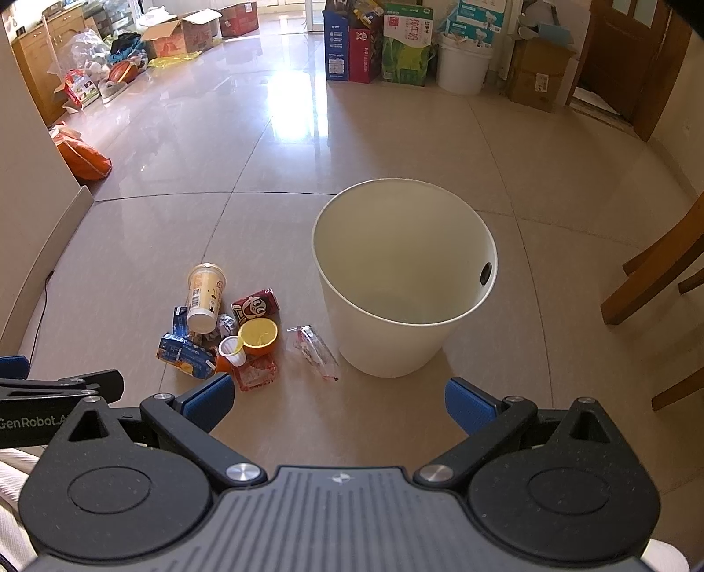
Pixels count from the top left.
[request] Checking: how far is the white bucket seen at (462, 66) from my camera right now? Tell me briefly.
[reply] I'd say 41.5 inches.
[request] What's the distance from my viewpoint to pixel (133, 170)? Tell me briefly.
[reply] Roughly 35.5 inches from the viewpoint.
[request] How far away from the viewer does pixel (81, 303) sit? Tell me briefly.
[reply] I'd estimate 25.1 inches.
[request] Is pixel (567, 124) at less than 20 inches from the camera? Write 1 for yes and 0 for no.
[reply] 0
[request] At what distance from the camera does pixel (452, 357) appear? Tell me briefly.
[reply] That's 23.1 inches.
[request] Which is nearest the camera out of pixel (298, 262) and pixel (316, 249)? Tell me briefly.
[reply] I'd say pixel (316, 249).
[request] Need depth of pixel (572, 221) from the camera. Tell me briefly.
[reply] I'd say 30.9 inches.
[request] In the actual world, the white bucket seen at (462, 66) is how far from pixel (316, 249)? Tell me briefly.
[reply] 49.8 inches or so.
